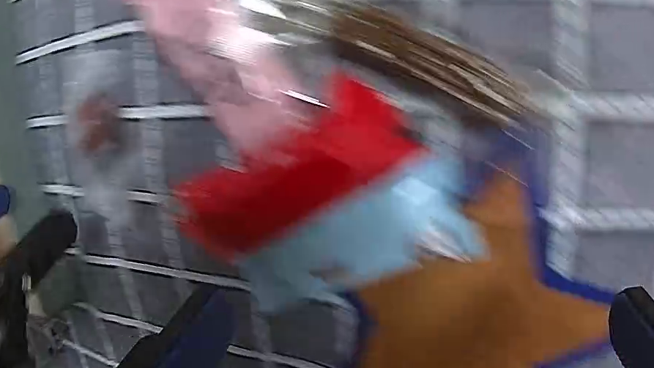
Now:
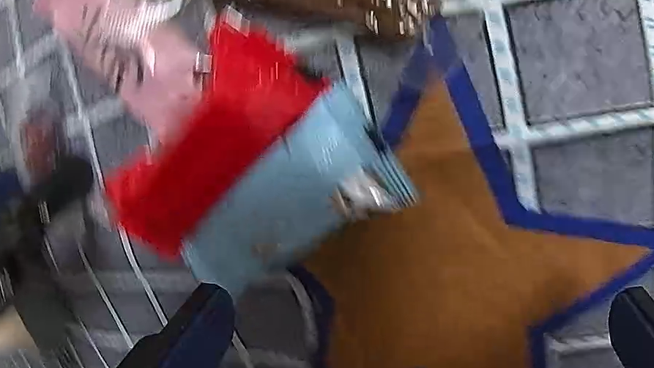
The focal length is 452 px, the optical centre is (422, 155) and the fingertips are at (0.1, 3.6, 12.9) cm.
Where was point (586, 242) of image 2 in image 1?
[597, 306]
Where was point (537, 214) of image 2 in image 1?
[568, 280]
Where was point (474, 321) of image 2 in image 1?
[492, 356]
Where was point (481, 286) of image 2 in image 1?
[505, 328]
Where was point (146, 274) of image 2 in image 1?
[182, 271]
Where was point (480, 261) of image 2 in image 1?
[510, 309]
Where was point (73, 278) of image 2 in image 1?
[97, 261]
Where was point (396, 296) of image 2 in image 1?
[431, 328]
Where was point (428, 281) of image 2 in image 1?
[461, 319]
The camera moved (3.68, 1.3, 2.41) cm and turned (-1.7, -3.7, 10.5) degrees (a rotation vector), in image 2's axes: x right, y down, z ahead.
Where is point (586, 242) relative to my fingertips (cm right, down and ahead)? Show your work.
Same point in image 1: (597, 306)
Lens distortion: too large to triangulate
Depth ~ 13.2 cm
Right of the camera ~ 5.1 cm
Down from the camera ~ 2.7 cm
From the fingertips = (right, down, depth) - fingertips = (5.1, 2.7, 13.2) - (0.1, 3.6, 12.9) = (5.0, -0.9, 0.3) cm
Would closing now pinch that exact spot? maybe
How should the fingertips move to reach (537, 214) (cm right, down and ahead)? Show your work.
Same point in image 1: (568, 280)
Lens distortion: too large to triangulate
Depth ~ 13.3 cm
Right of the camera = (x - centre x) * depth / focal length = (537 - 422) * 13.3 / 452 = 3.4 cm
Down from the camera = (y - centre y) * depth / focal length = (214 - 155) * 13.3 / 452 = 1.7 cm
From the fingertips = (right, down, depth) - fingertips = (3.4, 1.7, 13.3) - (0.1, 3.6, 12.9) = (3.3, -1.9, 0.4) cm
Would closing now pinch that exact spot? maybe
